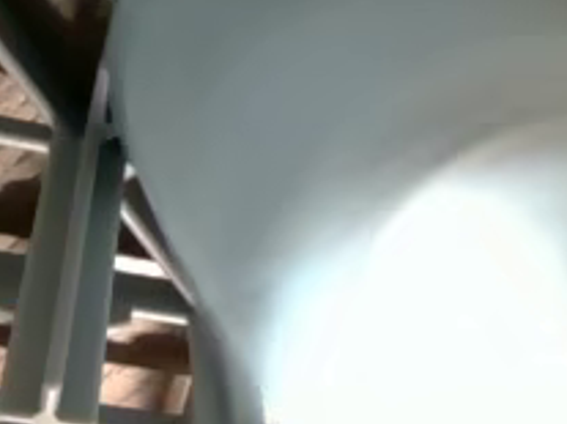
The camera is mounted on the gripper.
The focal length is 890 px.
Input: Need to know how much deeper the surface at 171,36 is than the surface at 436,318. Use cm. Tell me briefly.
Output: The surface at 171,36 is farther by 3.7 cm.
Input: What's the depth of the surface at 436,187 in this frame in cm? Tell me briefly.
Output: Its depth is about 8.9 cm.
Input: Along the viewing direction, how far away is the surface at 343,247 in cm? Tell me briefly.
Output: The depth is 9.1 cm.
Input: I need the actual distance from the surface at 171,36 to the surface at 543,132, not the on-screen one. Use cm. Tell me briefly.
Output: About 6.2 cm.
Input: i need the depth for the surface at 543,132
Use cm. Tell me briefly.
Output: 9.0 cm.
